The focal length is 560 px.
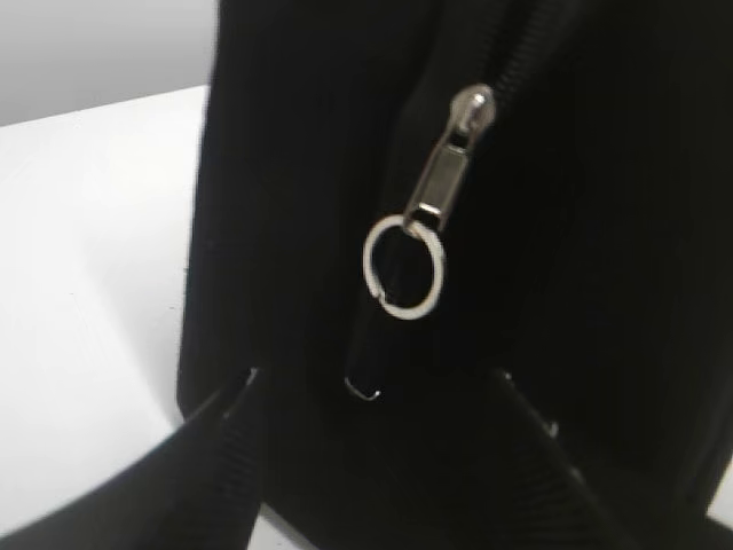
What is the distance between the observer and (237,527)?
9.6 cm

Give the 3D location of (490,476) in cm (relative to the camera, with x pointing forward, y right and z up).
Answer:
(11.2, 2.4, -4.3)

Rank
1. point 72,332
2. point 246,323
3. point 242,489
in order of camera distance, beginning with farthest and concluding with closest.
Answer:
point 72,332 → point 246,323 → point 242,489

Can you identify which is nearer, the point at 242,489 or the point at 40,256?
the point at 242,489

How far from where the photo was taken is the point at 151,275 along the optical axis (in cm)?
28.3

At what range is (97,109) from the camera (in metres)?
0.408

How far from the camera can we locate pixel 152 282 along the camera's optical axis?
28.0 centimetres

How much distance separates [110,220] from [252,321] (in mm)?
179

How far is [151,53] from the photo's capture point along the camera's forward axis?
53.1cm

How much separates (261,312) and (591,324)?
0.312ft

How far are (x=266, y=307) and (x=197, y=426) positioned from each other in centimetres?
8.1

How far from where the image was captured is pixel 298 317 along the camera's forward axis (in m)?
0.167

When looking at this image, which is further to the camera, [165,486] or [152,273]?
[152,273]

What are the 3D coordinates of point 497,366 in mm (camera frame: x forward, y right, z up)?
(137, 31, -26)

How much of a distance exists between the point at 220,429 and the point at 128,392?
159 millimetres

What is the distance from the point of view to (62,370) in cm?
23.1

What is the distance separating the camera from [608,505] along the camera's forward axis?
0.071m
